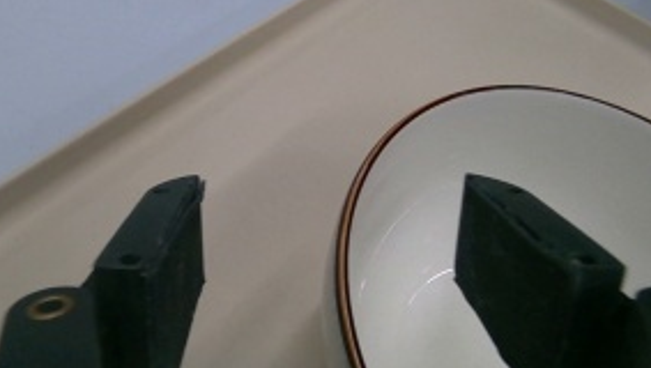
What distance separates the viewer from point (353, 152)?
19.6 centimetres

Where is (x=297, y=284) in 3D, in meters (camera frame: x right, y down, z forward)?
(-0.009, 0.033, 0.163)

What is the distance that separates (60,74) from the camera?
0.190 meters

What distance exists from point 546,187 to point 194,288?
0.106 m

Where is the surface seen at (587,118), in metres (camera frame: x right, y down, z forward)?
(0.069, -0.018, 0.140)

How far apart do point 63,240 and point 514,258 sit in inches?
5.21

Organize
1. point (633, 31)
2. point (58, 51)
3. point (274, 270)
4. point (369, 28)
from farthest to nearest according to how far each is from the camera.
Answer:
point (633, 31) > point (369, 28) > point (58, 51) > point (274, 270)

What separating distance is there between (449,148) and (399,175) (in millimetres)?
17

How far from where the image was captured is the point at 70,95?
18.5cm

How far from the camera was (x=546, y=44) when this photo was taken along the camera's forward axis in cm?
26.0

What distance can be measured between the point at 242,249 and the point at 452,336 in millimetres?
73

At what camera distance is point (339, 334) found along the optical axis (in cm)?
9.2

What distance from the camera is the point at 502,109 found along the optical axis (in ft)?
0.448

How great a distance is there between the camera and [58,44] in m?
0.198

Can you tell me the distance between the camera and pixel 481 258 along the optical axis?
0.096m

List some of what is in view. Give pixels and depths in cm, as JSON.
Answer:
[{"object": "tray", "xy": [251, 81], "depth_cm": 20.5}]

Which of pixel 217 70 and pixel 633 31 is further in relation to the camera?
pixel 633 31

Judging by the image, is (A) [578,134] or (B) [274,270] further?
(B) [274,270]
